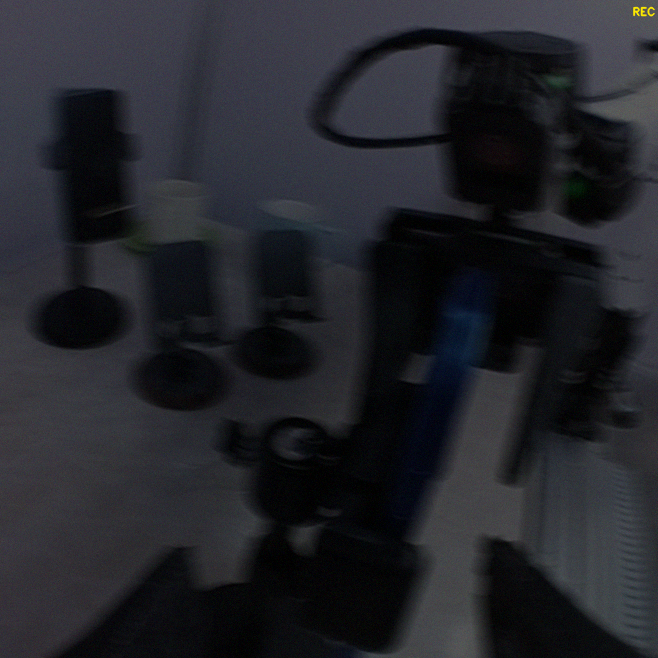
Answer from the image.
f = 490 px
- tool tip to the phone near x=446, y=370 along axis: 0.013 meters.
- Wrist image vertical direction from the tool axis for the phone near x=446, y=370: Up.
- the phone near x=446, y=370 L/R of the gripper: Right.
